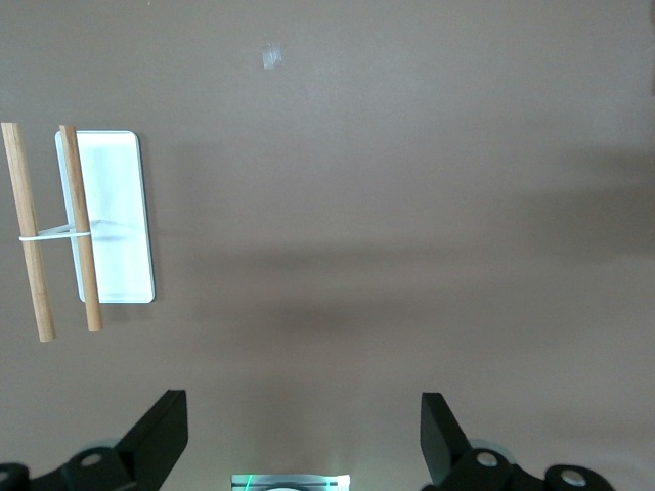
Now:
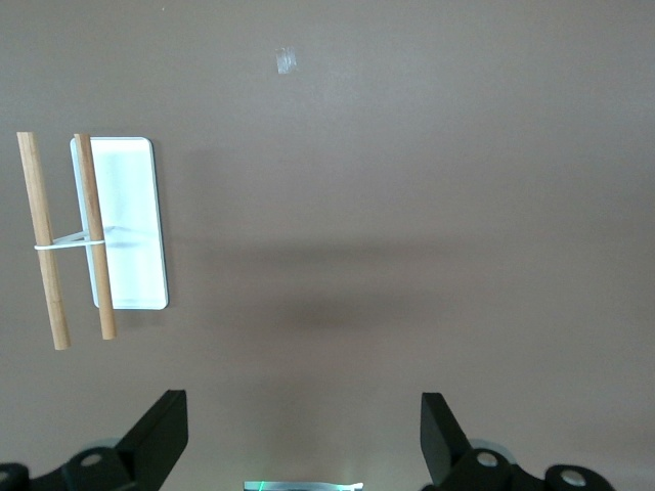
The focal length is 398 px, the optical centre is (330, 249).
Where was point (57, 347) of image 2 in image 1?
[42, 339]
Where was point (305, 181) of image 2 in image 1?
[291, 175]
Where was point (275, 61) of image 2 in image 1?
[261, 57]
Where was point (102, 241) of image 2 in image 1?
[88, 233]
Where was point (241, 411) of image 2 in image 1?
[227, 404]
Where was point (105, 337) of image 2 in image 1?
[91, 329]
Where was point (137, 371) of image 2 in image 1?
[124, 365]
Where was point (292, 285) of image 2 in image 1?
[278, 278]
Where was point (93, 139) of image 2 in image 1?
[79, 132]
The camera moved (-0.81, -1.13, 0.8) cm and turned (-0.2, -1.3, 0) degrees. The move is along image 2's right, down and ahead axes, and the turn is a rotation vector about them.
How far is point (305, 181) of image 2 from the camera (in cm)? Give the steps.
In image 1: (291, 175)
Lens distortion: small
With the camera's turn undone = (291, 175) rotated by (0.2, 1.3, 0) degrees = (300, 174)
Disparity in y = 174 − 181 = -7 px, too small to triangulate
Estimated depth ≈ 53.3 cm
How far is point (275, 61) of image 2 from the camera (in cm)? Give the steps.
In image 1: (261, 57)
Lens distortion: small
With the camera's turn undone = (261, 57) rotated by (0.2, 1.3, 0) degrees = (270, 56)
Disparity in x = 270 − 275 = -5 px, too small to triangulate
Estimated depth ≈ 49.9 cm
